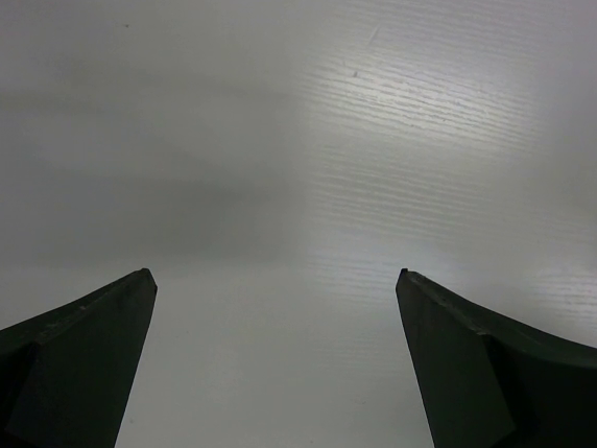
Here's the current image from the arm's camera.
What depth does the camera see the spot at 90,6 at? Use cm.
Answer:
Close to 19.3 cm.
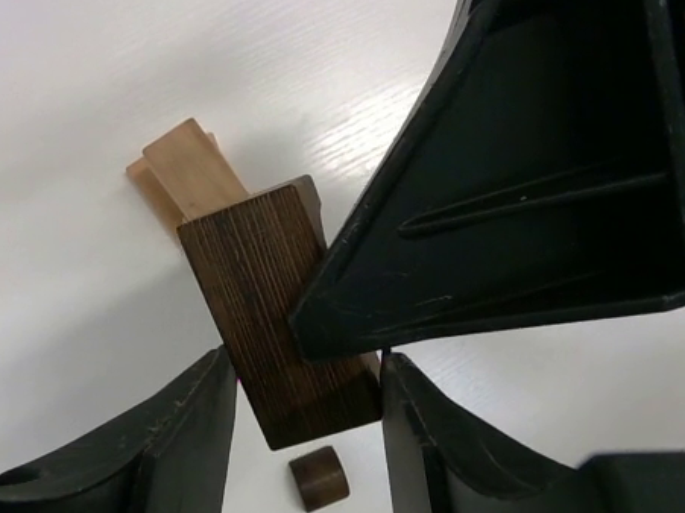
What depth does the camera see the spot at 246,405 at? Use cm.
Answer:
Close to 36.0 cm.
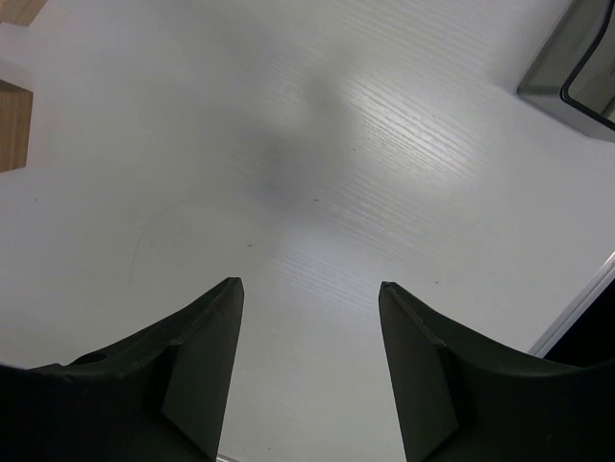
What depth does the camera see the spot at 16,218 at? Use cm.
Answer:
Close to 31.1 cm.
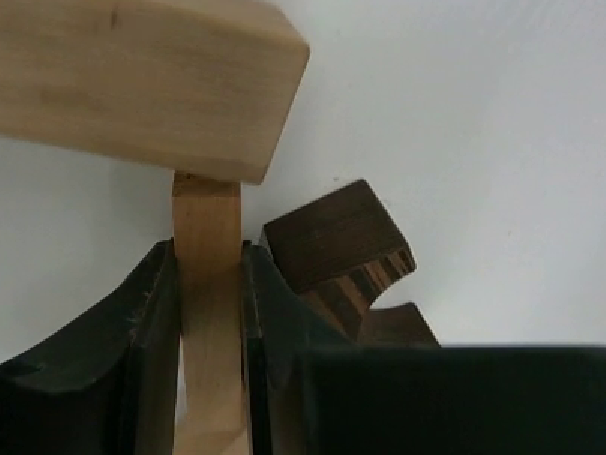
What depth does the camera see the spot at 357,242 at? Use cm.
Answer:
Close to 13.8 cm.
